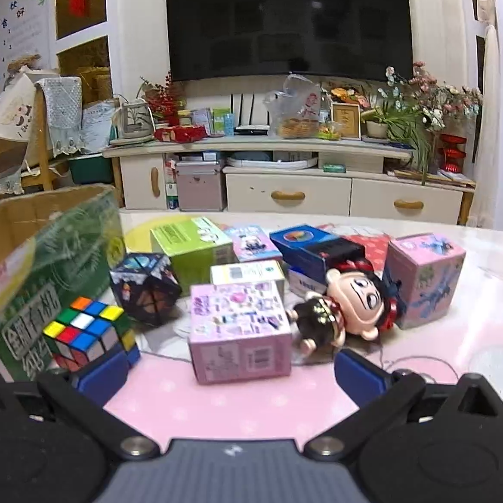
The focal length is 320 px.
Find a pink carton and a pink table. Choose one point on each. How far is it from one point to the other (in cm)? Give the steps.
Pink carton: pixel (239, 332), depth ≈ 20.0 cm
Pink table: pixel (235, 405), depth ≈ 20.0 cm
Offset across the image ≈ 5.1 cm
Depth offset = 20.0 - 20.0 = 0.0 cm
Straight-line distance = sqrt(offset across the image^2 + depth offset^2) = sqrt(5.1^2 + 0.0^2) = 5.1 cm
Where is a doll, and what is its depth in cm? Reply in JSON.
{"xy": [347, 310], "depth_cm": 22.3}
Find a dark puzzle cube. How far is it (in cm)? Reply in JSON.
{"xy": [143, 288], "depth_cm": 24.5}
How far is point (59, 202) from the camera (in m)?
0.342
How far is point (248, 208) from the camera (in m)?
1.292
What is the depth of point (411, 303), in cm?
23.2
